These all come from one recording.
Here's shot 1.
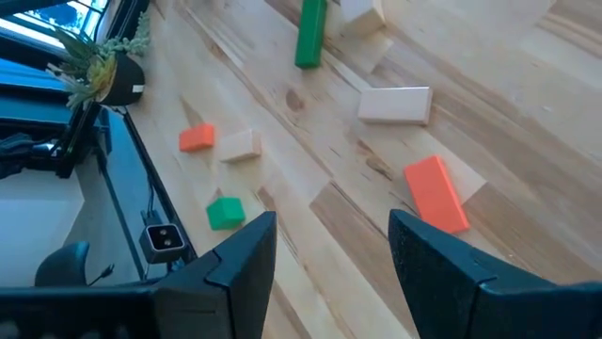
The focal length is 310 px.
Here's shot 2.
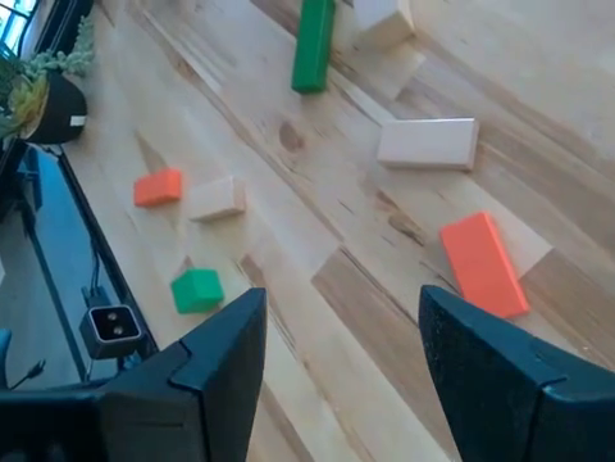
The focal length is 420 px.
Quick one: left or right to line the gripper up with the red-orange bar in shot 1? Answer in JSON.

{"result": "right"}

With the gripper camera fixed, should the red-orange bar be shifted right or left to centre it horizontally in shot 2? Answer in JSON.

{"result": "left"}

